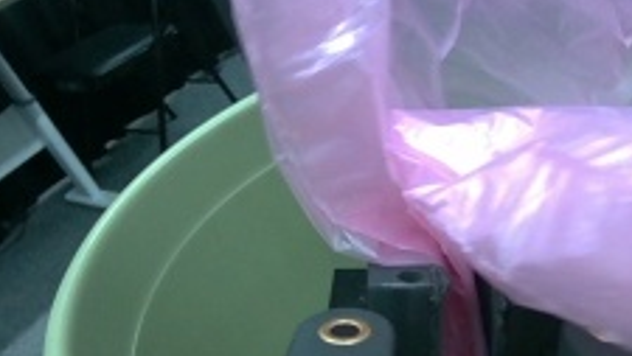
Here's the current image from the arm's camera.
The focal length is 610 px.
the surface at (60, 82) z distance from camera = 1979 mm
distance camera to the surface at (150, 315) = 231 mm
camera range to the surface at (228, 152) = 274 mm
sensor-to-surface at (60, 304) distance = 202 mm
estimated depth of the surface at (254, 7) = 99 mm
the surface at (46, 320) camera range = 1703 mm
